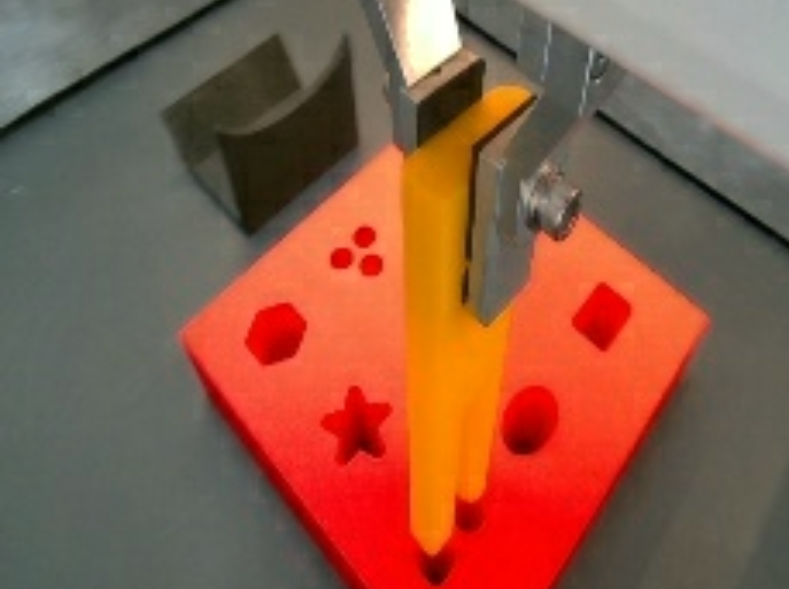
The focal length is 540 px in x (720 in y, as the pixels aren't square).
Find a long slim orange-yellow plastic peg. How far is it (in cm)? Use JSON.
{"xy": [456, 363], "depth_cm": 16.0}
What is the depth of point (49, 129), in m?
0.475
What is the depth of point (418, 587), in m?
0.257
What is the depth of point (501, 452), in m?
0.287
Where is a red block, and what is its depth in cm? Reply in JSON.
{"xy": [304, 353], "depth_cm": 31.3}
